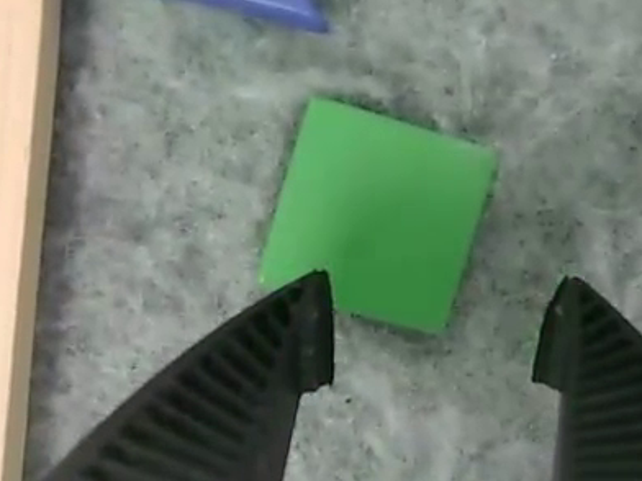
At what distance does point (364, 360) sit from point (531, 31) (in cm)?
7.3

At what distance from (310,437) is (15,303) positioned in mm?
62

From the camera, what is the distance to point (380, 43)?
14.3 cm

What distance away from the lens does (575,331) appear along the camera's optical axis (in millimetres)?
111

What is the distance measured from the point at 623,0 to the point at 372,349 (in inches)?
3.36

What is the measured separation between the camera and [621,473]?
86 millimetres

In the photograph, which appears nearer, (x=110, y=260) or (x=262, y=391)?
(x=262, y=391)

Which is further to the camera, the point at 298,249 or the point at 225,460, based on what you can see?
the point at 298,249

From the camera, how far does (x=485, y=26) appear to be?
14.2 centimetres

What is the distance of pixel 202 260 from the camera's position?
5.89 inches

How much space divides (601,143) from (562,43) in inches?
0.85

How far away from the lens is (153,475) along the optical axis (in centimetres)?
8.8

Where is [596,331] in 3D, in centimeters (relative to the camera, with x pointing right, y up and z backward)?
(4.1, -1.4, -11.0)

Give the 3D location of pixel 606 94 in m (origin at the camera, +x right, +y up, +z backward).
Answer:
(0.057, 0.029, -0.144)

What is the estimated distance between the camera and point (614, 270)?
14.8cm

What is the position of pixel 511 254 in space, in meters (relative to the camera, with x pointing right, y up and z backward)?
(0.038, -0.003, -0.148)

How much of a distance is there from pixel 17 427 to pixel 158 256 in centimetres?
4.1

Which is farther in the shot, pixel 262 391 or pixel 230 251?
pixel 230 251

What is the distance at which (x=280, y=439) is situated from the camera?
4.23 inches

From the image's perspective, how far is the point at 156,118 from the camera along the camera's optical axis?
0.480 feet

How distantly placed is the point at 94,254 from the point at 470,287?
75 millimetres
